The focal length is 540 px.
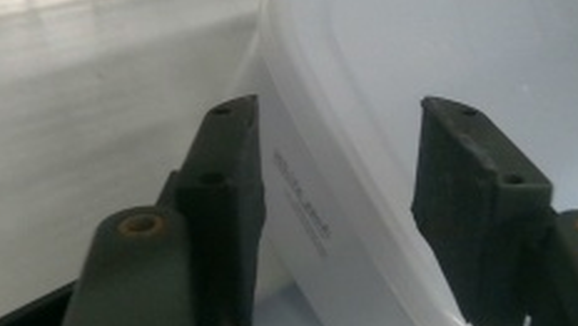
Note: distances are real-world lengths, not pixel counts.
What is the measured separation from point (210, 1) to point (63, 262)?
5.49 inches

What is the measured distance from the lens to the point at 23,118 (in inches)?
7.13

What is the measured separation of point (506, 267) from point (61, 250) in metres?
0.12

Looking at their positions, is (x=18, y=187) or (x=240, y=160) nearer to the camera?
(x=240, y=160)

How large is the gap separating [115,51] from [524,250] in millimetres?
177

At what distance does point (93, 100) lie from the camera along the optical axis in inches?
7.60

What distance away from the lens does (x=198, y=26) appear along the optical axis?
9.20 inches

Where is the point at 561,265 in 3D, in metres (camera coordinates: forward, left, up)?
(0.069, -0.035, -0.013)

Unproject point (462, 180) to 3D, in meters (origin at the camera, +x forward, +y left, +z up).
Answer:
(0.087, -0.028, -0.003)

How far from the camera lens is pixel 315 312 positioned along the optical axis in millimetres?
175

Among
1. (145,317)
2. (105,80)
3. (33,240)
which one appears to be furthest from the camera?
(105,80)

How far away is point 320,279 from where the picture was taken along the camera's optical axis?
166 mm

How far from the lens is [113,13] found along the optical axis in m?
0.23

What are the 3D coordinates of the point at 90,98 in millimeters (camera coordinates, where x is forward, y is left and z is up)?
(194, 70, 23)

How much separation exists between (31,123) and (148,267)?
13.5 cm

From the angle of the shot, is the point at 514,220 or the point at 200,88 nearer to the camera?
the point at 514,220

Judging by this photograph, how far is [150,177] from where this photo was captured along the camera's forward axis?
18.1 cm

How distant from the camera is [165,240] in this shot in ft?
0.24

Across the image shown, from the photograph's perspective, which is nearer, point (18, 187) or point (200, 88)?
point (18, 187)

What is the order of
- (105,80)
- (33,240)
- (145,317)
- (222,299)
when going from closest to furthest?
1. (145,317)
2. (222,299)
3. (33,240)
4. (105,80)

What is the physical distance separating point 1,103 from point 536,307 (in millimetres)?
174

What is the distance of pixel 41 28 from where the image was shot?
0.686ft
